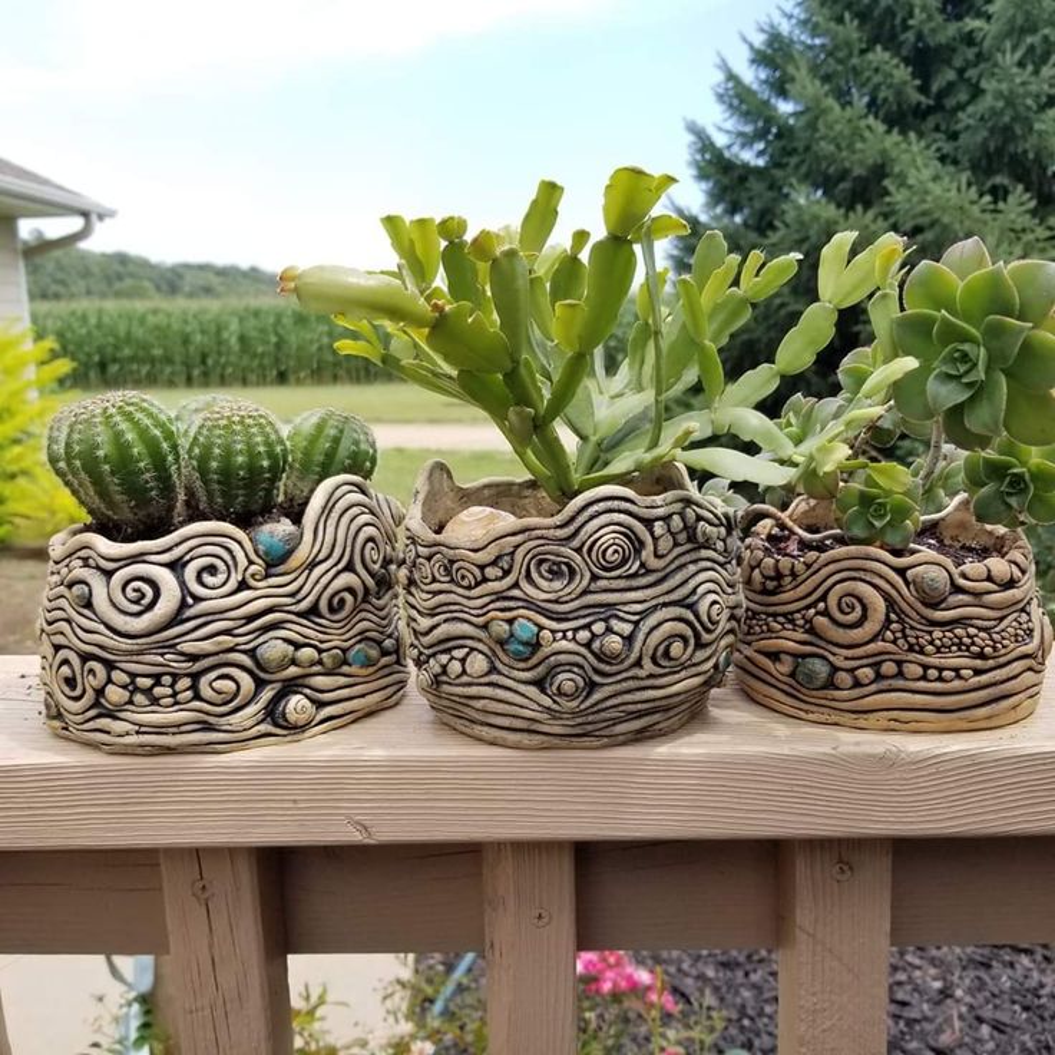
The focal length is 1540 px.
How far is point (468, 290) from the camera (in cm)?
66.0
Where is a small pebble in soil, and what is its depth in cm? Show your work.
Pixel: (475, 525)
Endpoints: (443, 536), (511, 513)
Size in the image = sqrt((511 - 443)^2 + (536 - 513)^2) = 72 px
True size: about 3.2 cm
Depth = focal length * true size / size in the image = 1540 * 3.2 / 72 = 68.4 cm
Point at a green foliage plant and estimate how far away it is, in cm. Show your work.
Pixel: (568, 327)
Endpoints: (280, 288), (822, 349)
Size in the image = sqrt((822 - 280)^2 + (349 - 288)^2) = 545 px
True size: about 23.7 cm
Depth = focal length * true size / size in the image = 1540 * 23.7 / 545 = 67.0 cm
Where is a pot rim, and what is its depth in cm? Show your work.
Pixel: (199, 525)
Endpoints: (48, 554), (394, 499)
Size in the image = sqrt((394 - 48)^2 + (554 - 499)^2) = 350 px
True size: about 15.4 cm
Depth = focal length * true size / size in the image = 1540 * 15.4 / 350 = 67.8 cm
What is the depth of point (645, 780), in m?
0.68
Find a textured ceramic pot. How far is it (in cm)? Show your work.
Pixel: (224, 631)
Endpoints: (43, 665), (396, 597)
Size in the image = sqrt((396 - 43)^2 + (665 - 597)^2) = 359 px
True size: about 15.8 cm
Depth = focal length * true size / size in the image = 1540 * 15.8 / 359 = 67.8 cm
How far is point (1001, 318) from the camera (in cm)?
63.3
